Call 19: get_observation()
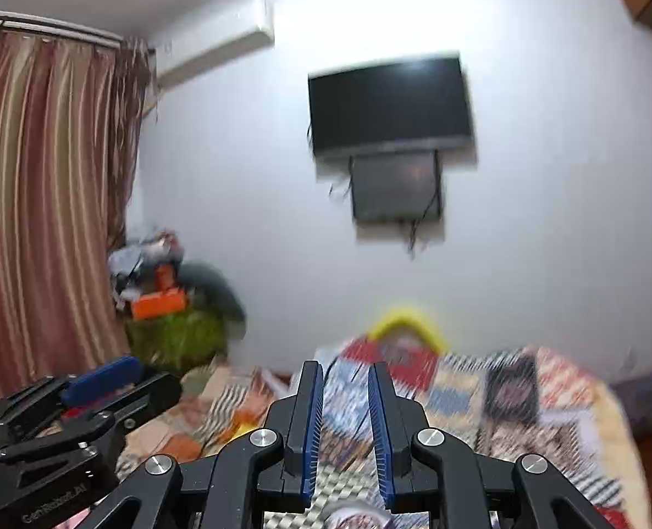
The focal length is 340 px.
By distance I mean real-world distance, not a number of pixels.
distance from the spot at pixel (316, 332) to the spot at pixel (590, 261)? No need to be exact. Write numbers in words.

one hundred forty centimetres

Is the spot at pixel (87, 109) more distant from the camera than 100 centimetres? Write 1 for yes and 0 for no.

1

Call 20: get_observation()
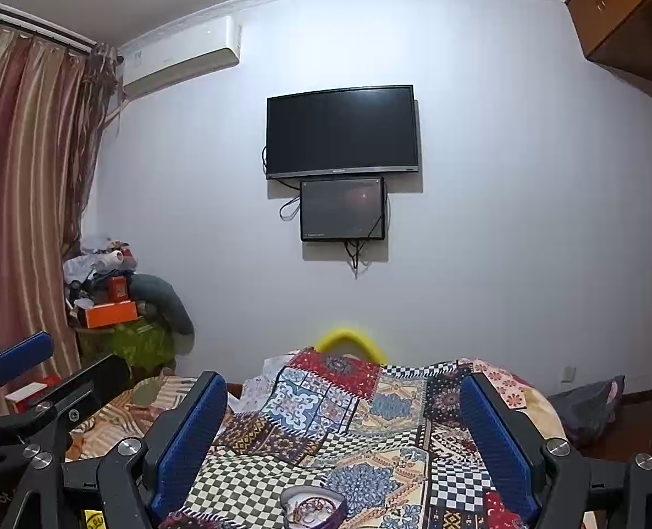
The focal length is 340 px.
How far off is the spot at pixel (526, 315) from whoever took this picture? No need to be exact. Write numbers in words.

one hundred forty-four centimetres

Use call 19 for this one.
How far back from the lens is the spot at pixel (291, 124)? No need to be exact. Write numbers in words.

one hundred sixty-two centimetres

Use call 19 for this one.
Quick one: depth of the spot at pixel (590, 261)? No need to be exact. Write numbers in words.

one hundred eighteen centimetres

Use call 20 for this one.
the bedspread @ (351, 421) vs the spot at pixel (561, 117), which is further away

the spot at pixel (561, 117)

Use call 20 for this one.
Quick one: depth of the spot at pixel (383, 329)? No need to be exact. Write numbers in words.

one hundred sixty-one centimetres

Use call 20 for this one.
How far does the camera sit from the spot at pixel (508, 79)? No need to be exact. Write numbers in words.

one hundred thirty-six centimetres

